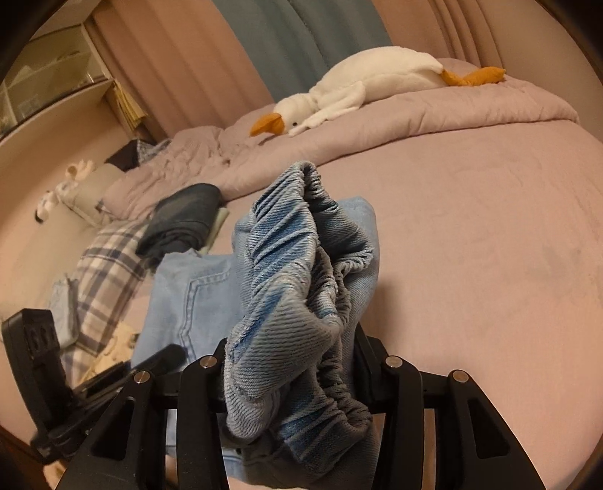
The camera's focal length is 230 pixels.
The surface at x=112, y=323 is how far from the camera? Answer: 48.3 cm
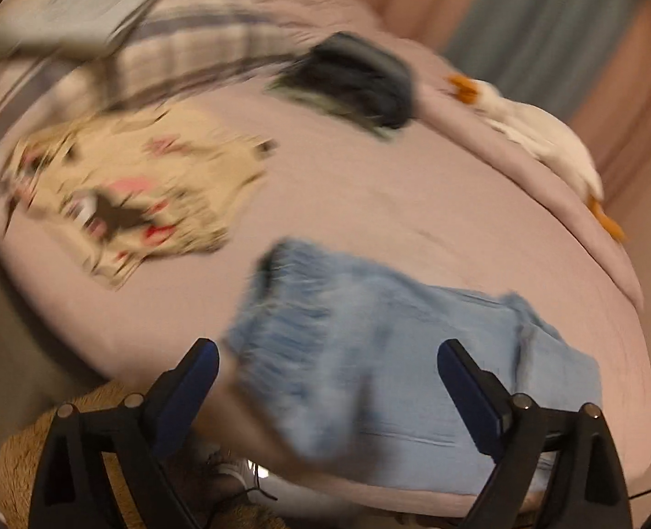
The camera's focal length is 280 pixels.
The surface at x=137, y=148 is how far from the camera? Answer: 24.2 cm
